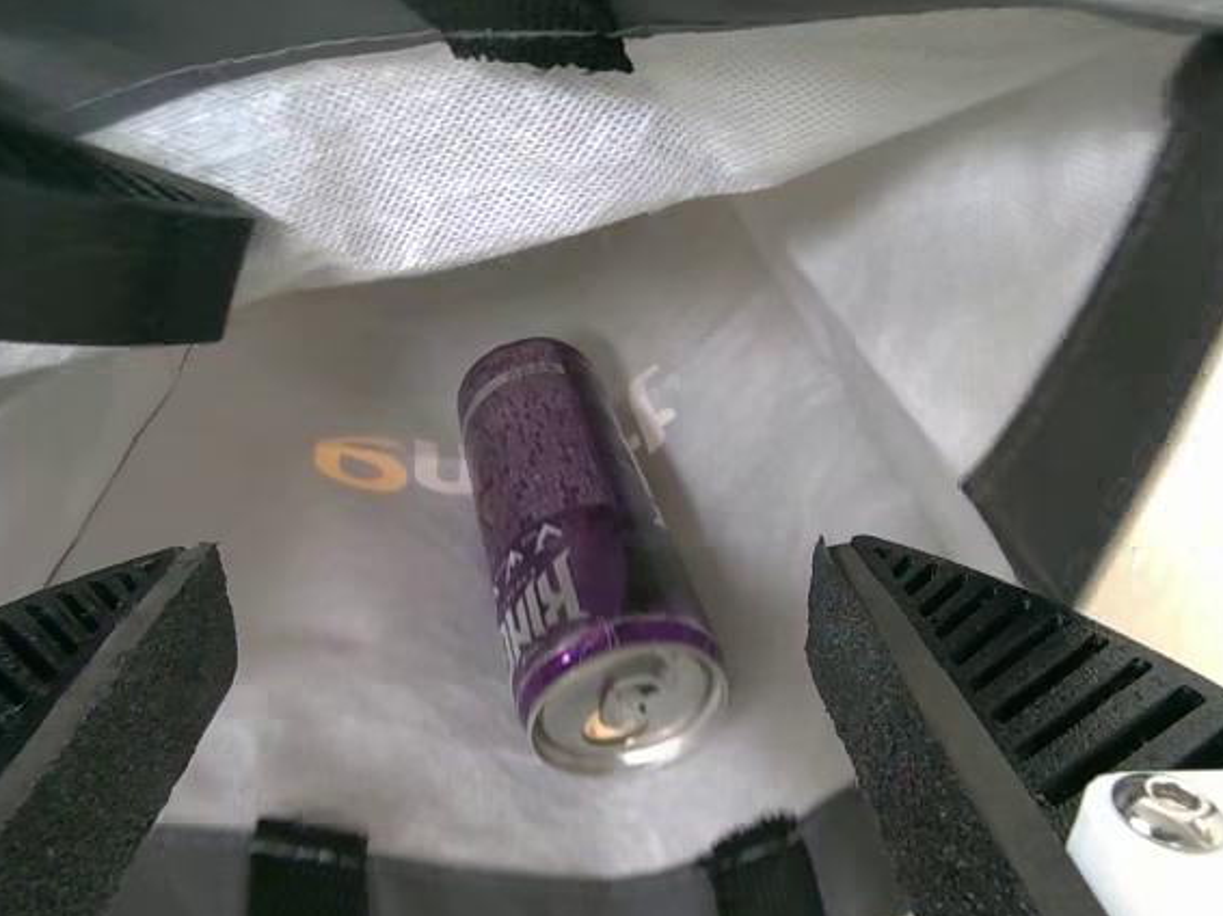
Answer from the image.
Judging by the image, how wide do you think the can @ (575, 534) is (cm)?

5.2cm.

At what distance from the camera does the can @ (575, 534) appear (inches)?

8.9in.

